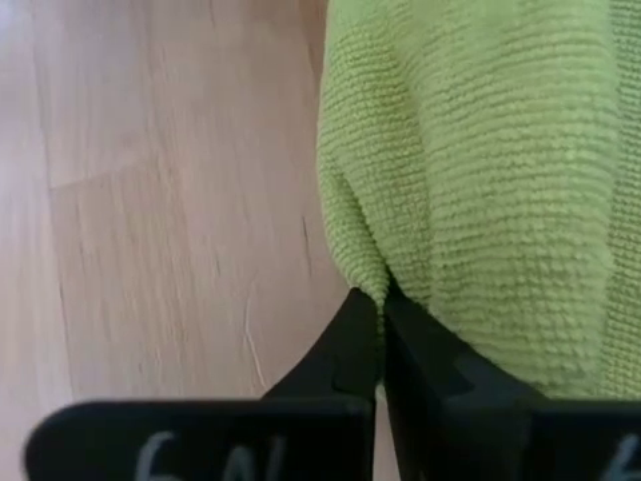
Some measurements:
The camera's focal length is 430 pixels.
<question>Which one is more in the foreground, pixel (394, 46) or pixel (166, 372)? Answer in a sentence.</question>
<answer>Looking at pixel (394, 46) and pixel (166, 372), the camera sits closer to pixel (394, 46).</answer>
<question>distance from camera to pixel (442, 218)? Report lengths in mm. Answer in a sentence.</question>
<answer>The depth of pixel (442, 218) is 95mm.</answer>
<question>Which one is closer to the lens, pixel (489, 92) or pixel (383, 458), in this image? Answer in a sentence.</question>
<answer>Of pixel (489, 92) and pixel (383, 458), nearest the camera position is pixel (489, 92).</answer>
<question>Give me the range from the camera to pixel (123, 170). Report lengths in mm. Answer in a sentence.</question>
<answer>Pixel (123, 170) is at a depth of 145mm.</answer>
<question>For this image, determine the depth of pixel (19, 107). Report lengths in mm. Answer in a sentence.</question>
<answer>The camera sees pixel (19, 107) at a depth of 159mm.</answer>
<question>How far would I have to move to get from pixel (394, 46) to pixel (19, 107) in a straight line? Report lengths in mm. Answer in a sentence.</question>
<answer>In the real scene, pixel (394, 46) and pixel (19, 107) are separated by 137mm, point to point.</answer>
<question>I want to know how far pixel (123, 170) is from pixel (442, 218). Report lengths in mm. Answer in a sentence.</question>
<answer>The distance separating pixel (123, 170) and pixel (442, 218) is roughly 106mm.</answer>
